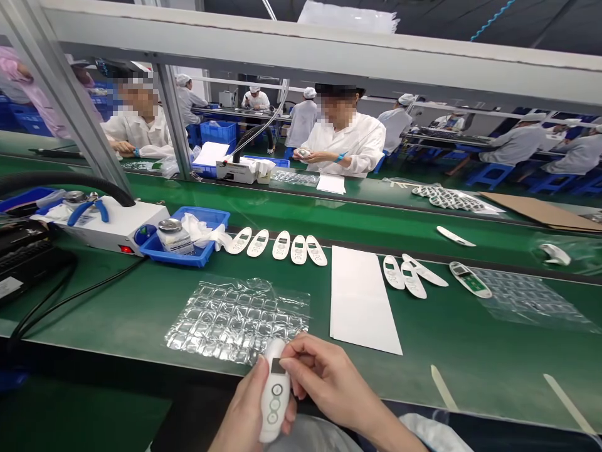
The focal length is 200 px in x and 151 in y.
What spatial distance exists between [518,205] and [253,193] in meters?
1.293

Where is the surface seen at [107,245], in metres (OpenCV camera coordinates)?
(-0.425, 0.059, 0.368)

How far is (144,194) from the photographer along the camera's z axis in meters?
1.213

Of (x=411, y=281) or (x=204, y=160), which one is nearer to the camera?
(x=411, y=281)

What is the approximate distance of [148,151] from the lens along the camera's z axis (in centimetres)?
86.6

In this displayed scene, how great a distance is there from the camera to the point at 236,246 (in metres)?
0.481

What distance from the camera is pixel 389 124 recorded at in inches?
113.05

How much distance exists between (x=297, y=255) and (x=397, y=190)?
2.798 ft

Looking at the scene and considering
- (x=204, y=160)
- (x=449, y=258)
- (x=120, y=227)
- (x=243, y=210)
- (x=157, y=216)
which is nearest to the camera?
(x=120, y=227)

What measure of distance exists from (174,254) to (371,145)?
106.6 centimetres

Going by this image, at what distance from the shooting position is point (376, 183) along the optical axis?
119.2cm

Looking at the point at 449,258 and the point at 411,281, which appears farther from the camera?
the point at 449,258

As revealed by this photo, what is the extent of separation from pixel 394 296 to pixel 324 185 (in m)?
0.661

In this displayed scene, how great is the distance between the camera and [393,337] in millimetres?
387

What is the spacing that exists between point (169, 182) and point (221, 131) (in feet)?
8.244

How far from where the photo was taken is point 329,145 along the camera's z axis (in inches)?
41.89

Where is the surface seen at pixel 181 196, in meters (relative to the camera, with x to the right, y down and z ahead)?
(-0.846, -0.273, 1.261)

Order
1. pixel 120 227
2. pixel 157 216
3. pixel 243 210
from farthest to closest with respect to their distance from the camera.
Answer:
1. pixel 243 210
2. pixel 157 216
3. pixel 120 227

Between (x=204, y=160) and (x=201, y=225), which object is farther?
(x=204, y=160)

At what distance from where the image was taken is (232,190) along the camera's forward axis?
839mm

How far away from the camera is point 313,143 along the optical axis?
114.4 centimetres

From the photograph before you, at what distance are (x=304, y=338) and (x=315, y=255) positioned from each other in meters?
0.278

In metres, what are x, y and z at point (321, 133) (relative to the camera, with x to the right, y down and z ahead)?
(0.103, -0.678, 1.096)
